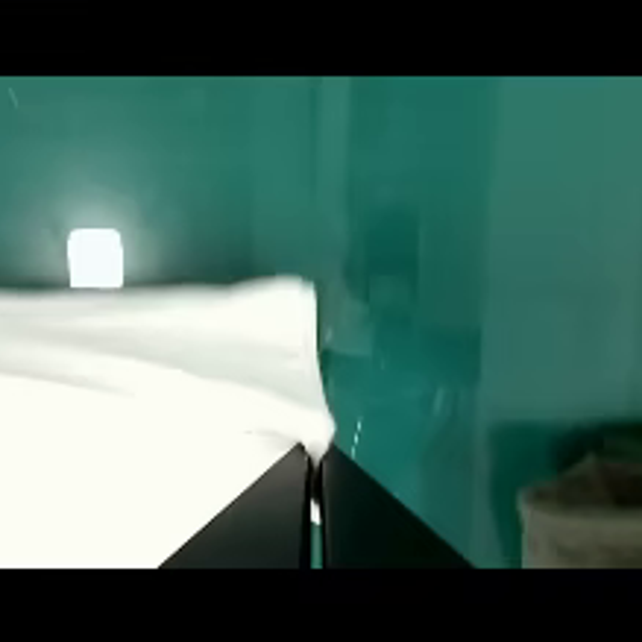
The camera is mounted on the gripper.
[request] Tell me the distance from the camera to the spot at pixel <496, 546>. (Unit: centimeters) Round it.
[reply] I'd say 29 centimeters.
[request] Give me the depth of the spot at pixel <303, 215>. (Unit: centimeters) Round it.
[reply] Depth: 27 centimeters.
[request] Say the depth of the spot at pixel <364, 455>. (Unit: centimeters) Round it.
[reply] That's 28 centimeters.
